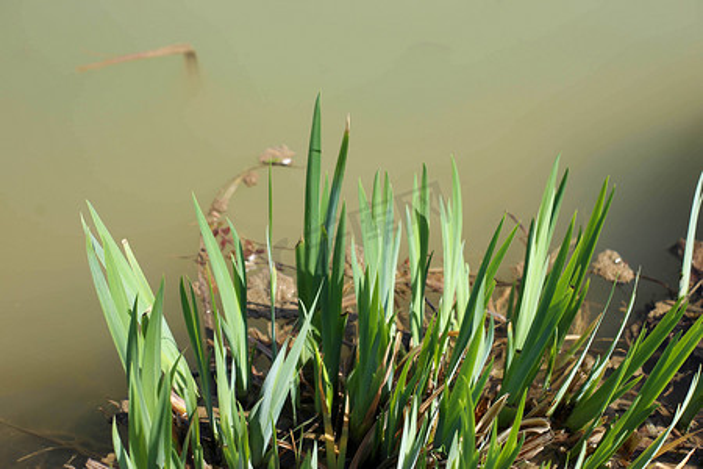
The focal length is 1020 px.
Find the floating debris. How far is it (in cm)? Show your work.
Position in the image: (147, 55)
Endpoints: (77, 69), (194, 52)
Apparent size = √((194 - 77)² + (69 - 52)²) = 118 px
Real size ≈ 21.9 cm
Depth = focal length × real size / apparent size = 1020 × 21.9 / 118 = 189.3 cm
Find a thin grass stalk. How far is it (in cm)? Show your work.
Position in the image: (417, 254)
Endpoints: (416, 344), (422, 166)
Apparent size = √((422 - 416)² + (344 - 166)²) = 178 px
Real size ≈ 21.9 cm
Depth = focal length × real size / apparent size = 1020 × 21.9 / 178 = 125.5 cm
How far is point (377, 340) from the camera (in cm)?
116.4
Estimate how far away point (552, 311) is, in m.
1.17
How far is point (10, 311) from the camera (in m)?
1.54
